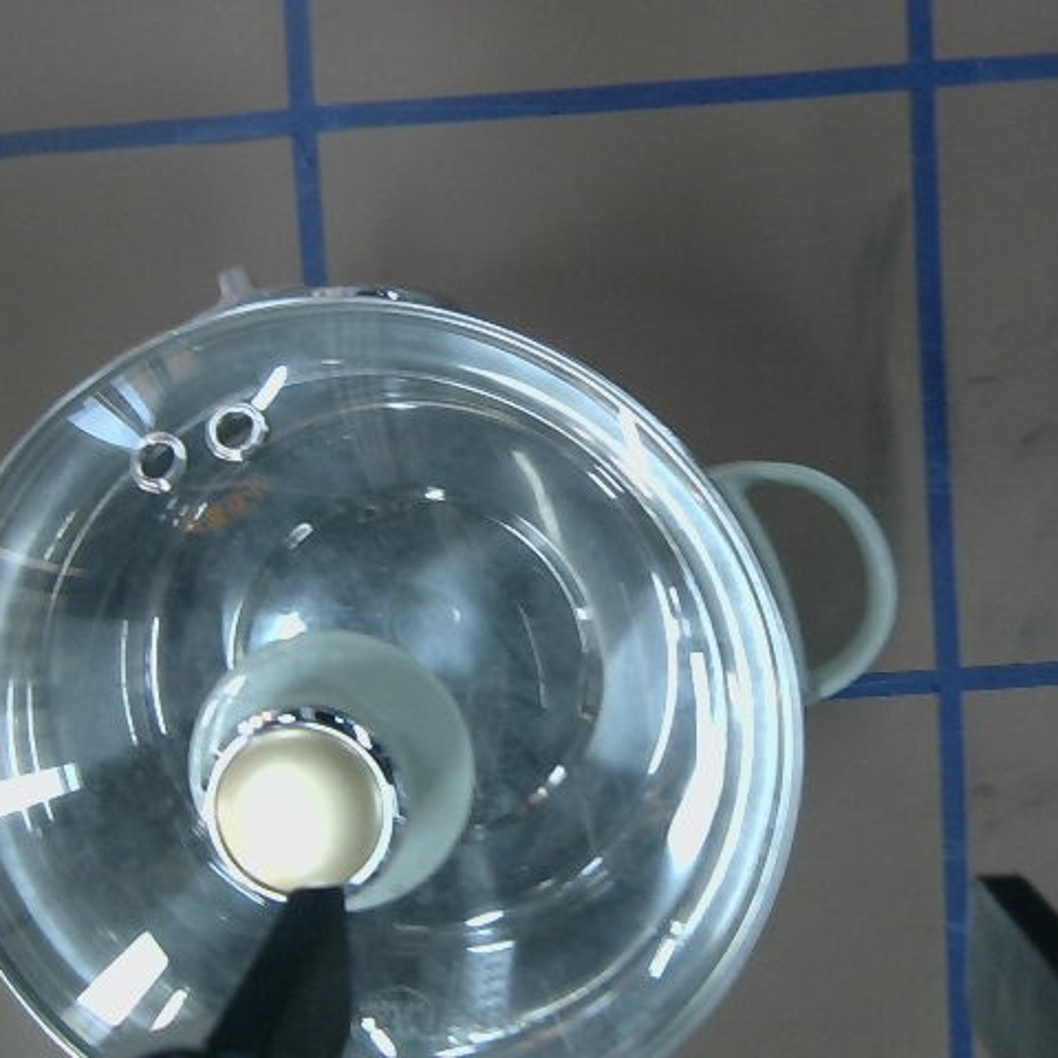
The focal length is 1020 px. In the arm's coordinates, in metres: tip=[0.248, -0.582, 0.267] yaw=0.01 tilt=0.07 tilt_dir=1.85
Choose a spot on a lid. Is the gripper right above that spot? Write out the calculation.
Lid: pixel (351, 567)
Where the gripper would land: (623, 698)
Offset right in the picture: about -0.091 m
Offset up in the picture: about 0.042 m
Picture right, in the arm's axes = (cos(yaw), sin(yaw)) = (cos(0.01), sin(0.01)) = (1.000, 0.010)
Picture up, in the arm's axes = (-sin(yaw), cos(yaw)) = (-0.010, 1.000)
Move = offset right * picture right + offset up * picture up = -0.091 * (1.000, 0.010) + 0.042 * (-0.010, 1.000) = (-0.091, 0.041) m
New position = tip + move = (0.248, -0.582) + (-0.091, 0.041) = (0.157, -0.541) m
Length of the move = sqrt((-0.091)^2 + 0.041^2) = 0.100 m
Lined up (within 0.02 m)? 0.100 >= 0.02, so no
